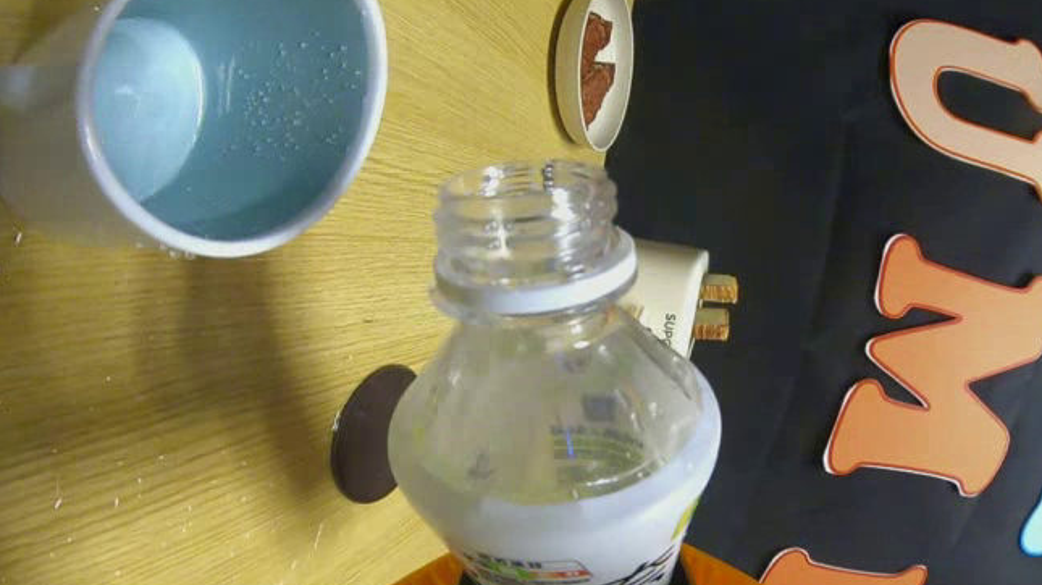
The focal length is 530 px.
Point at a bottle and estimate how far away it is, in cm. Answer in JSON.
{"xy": [556, 414], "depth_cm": 8.2}
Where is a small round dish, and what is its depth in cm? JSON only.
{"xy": [600, 128], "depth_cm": 56.7}
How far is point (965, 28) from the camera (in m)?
0.506
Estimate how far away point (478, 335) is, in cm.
8.4
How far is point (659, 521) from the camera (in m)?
0.084
